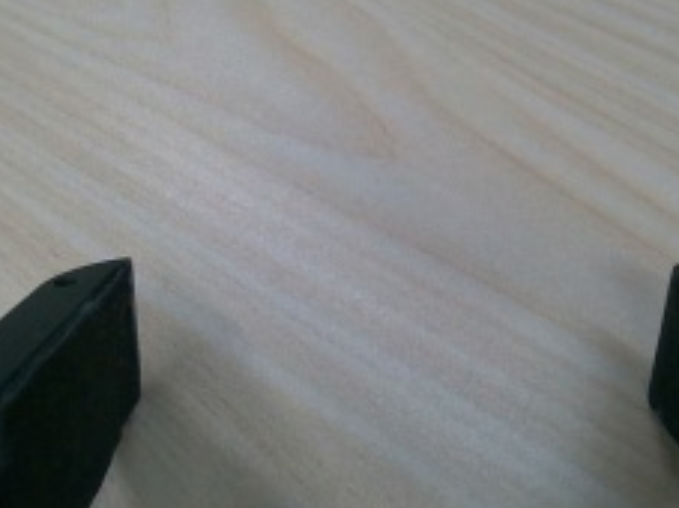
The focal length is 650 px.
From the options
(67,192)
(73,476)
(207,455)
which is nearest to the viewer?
(73,476)

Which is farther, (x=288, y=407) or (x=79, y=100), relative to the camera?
(x=79, y=100)

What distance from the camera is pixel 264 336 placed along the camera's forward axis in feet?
0.356

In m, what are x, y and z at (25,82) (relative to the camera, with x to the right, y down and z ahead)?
(-0.065, -0.036, 0.133)

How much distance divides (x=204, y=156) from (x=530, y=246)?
0.208ft

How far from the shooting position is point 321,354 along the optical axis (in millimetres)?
107

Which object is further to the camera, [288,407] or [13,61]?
[13,61]

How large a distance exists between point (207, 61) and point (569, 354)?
9.2 cm

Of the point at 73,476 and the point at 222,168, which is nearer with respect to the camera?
the point at 73,476

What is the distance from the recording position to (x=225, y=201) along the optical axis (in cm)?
12.1

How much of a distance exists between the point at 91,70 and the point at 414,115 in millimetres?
68

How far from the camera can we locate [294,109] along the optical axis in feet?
0.430

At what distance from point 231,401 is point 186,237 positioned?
0.103 ft

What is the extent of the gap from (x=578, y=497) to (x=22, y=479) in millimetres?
77

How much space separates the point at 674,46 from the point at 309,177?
86 mm

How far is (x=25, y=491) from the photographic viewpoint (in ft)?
0.203

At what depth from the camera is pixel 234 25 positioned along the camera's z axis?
0.142 m

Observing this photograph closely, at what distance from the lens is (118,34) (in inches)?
5.49

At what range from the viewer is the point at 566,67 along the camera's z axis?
0.138 m

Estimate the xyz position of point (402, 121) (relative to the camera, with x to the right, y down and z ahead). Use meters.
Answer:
(0.013, -0.027, 0.130)

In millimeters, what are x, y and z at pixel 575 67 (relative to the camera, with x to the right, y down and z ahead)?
(50, -40, 138)

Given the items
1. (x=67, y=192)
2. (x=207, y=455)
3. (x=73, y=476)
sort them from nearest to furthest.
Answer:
(x=73, y=476) < (x=207, y=455) < (x=67, y=192)

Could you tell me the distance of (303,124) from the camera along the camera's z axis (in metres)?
0.129
